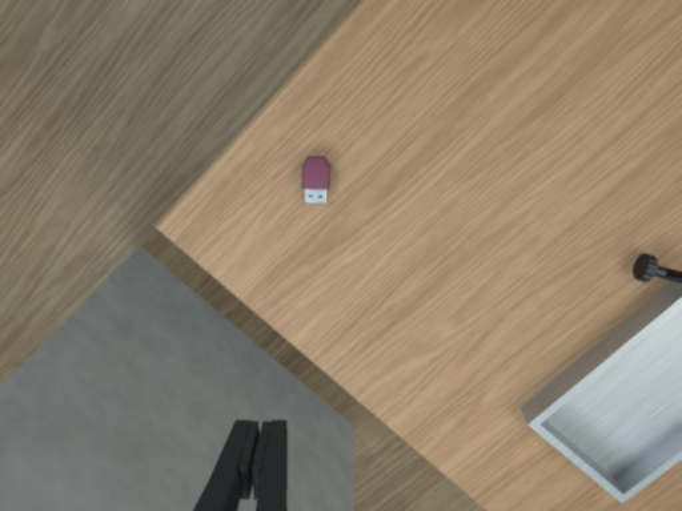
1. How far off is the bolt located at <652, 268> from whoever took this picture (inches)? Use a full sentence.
The bolt located at <652, 268> lies at roughly 16.1 inches from the camera.
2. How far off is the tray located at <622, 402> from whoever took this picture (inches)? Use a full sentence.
The tray located at <622, 402> lies at roughly 18.2 inches from the camera.
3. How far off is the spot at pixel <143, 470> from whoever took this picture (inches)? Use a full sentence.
The spot at pixel <143, 470> lies at roughly 29.4 inches from the camera.
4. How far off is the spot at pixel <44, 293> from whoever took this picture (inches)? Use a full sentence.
The spot at pixel <44, 293> lies at roughly 45.6 inches from the camera.
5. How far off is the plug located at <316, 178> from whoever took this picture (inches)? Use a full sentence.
The plug located at <316, 178> lies at roughly 15.8 inches from the camera.
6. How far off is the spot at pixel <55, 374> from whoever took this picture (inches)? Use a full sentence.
The spot at pixel <55, 374> lies at roughly 29.6 inches from the camera.
